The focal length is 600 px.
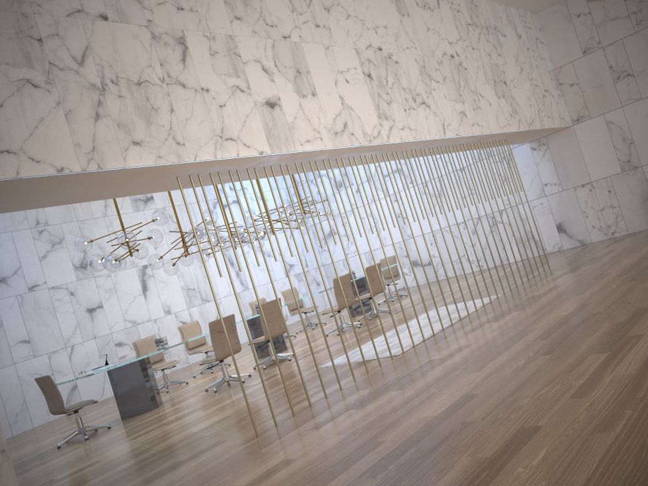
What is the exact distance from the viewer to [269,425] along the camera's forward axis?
567 centimetres

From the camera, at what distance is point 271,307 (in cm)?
959

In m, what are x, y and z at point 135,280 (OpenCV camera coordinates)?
(-4.22, 0.84, 13.45)

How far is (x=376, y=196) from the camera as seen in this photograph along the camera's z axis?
16.3 m

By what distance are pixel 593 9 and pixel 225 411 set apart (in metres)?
10.6

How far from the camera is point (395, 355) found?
7.15 m

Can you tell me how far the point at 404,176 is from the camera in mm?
8112

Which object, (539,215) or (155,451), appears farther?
(539,215)

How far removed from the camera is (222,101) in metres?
5.69

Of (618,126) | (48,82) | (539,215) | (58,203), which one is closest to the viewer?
(48,82)

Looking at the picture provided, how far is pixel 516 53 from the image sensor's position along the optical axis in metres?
11.4

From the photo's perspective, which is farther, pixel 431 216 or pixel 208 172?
pixel 431 216

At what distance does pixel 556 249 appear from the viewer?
43.9ft

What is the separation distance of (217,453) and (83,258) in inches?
342

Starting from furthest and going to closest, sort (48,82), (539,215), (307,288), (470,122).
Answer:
1. (307,288)
2. (539,215)
3. (470,122)
4. (48,82)

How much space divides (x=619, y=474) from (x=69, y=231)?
12.1 m

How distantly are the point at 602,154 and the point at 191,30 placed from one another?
975 centimetres

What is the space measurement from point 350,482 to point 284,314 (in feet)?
42.2

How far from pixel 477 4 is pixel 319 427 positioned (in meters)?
8.50

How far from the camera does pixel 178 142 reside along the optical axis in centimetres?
519

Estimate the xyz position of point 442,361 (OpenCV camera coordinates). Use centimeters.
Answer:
(119, 120, 609)

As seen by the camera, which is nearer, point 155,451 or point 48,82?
point 48,82

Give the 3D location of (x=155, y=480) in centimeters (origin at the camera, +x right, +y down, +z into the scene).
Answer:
(-141, 198, 503)
